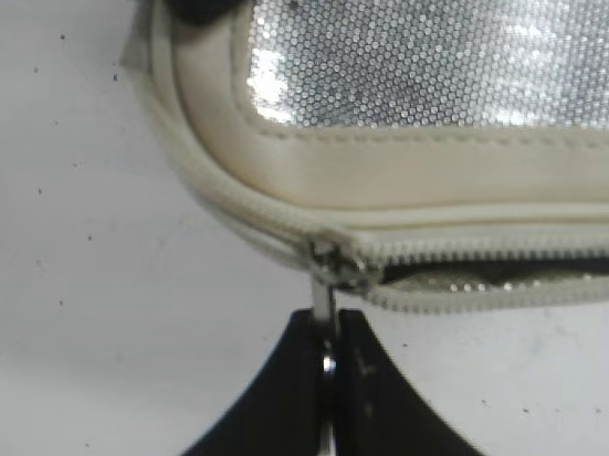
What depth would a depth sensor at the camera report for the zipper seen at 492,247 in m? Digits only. 0.094
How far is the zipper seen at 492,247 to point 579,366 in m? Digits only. 0.160
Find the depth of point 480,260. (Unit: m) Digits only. 0.095
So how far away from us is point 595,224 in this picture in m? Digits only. 0.094
